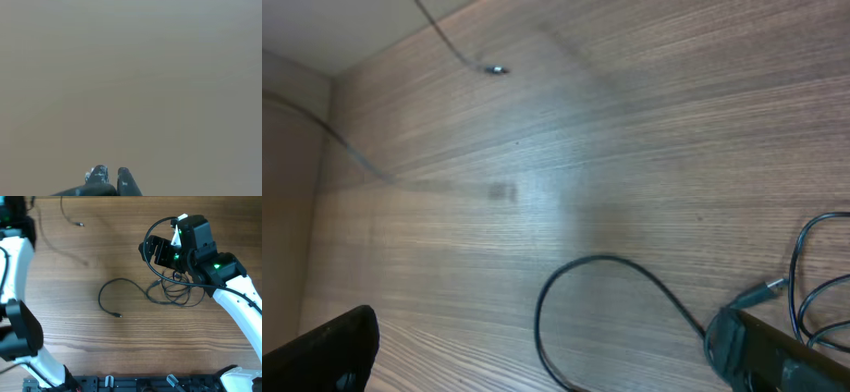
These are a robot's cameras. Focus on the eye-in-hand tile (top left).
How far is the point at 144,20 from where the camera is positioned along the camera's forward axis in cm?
28.6

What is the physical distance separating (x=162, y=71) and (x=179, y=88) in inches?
1.08

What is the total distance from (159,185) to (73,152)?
108 millimetres

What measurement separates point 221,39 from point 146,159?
0.166 metres

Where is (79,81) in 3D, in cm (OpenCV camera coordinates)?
(-5.5, -1.7, 27.6)

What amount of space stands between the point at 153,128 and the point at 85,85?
9.1 cm

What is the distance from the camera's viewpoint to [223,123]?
0.320 m

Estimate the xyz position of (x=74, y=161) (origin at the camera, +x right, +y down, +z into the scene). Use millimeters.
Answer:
(-63, 70, 283)

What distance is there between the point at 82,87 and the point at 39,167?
0.320 ft

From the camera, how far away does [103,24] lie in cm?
27.5

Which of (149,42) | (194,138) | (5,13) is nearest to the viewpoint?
(5,13)

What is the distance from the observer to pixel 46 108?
0.888ft

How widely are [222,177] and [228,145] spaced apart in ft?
0.131

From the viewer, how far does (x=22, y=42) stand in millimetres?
258

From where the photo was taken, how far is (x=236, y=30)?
314mm

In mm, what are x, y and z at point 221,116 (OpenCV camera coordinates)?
(107, 22, 318)

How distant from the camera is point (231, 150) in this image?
325 mm

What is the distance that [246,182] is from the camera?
0.334 metres

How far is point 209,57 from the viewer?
1.011 ft

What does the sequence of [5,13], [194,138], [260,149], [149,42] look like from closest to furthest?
[5,13] < [149,42] < [194,138] < [260,149]

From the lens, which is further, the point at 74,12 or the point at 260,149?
the point at 260,149

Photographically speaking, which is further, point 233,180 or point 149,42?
point 233,180

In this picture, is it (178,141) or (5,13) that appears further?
(178,141)
